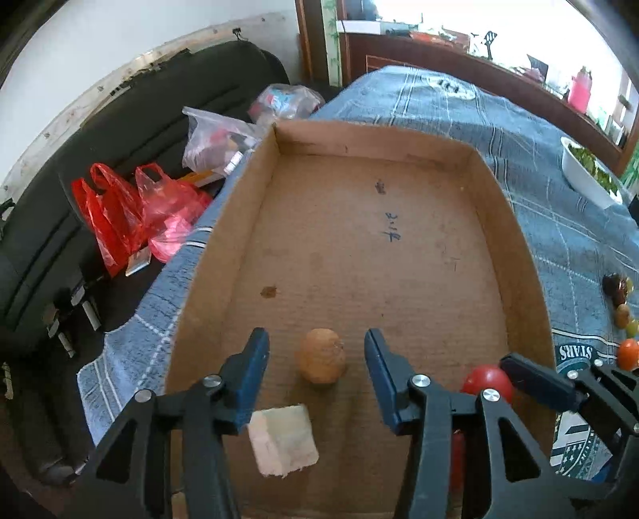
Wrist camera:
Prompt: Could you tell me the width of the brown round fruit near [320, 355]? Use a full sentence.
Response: The real-world width of the brown round fruit near [320, 355] is close to 2.4 centimetres.

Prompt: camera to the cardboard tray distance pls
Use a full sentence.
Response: From the lens, the cardboard tray is about 17.7 centimetres away.

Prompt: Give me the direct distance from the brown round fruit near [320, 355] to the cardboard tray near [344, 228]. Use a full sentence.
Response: In the real scene, the brown round fruit near [320, 355] and the cardboard tray near [344, 228] are separated by 9.8 centimetres, point to point.

